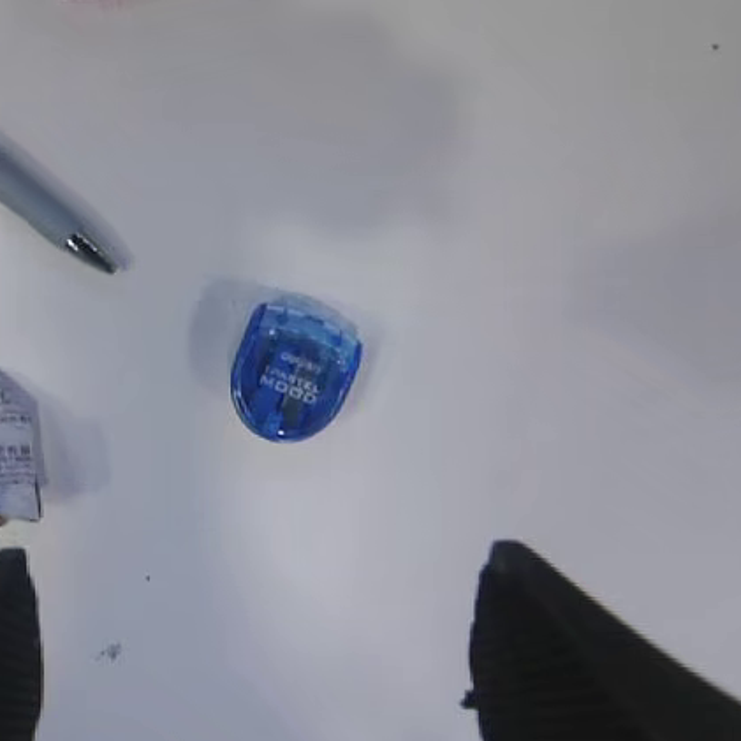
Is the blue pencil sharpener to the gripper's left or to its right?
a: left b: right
b: right
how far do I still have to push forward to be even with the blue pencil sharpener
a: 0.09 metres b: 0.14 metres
b: 0.14 metres
